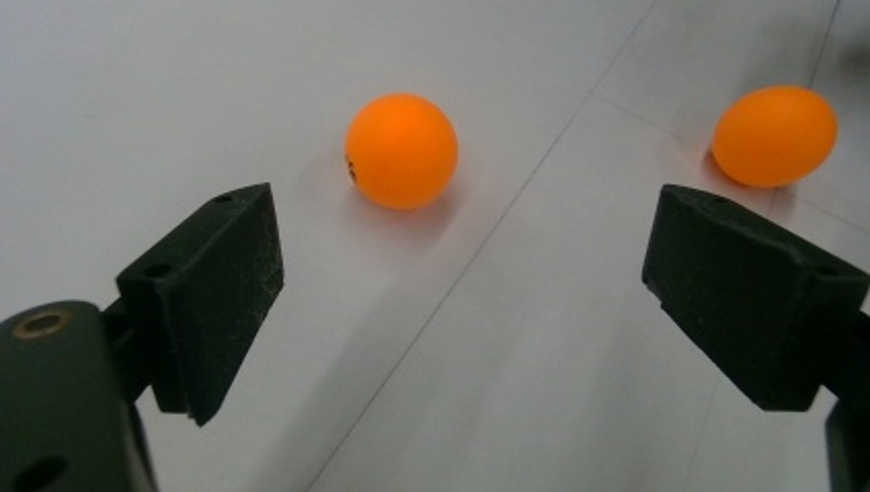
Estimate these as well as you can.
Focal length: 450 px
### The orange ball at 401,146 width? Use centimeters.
3.6

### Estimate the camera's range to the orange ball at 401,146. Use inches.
5.6

